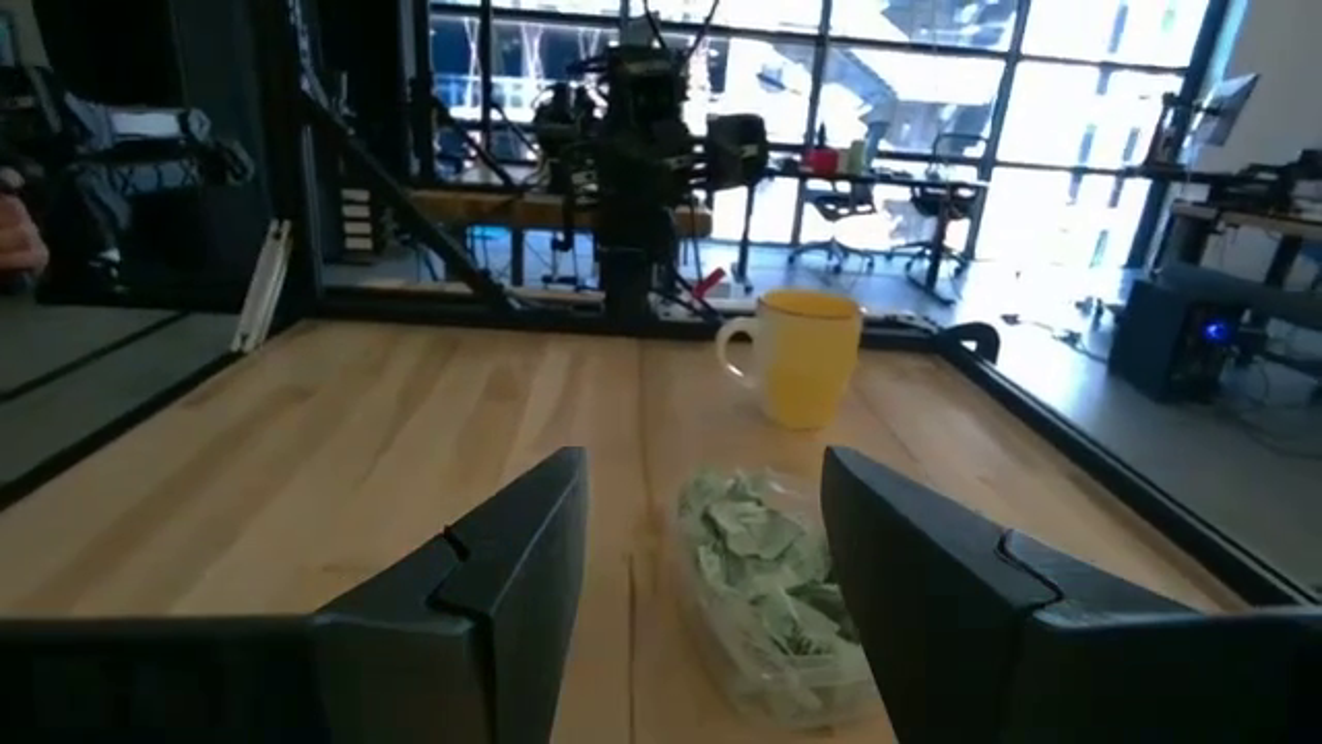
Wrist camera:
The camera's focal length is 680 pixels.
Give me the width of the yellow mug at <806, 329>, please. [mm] 114
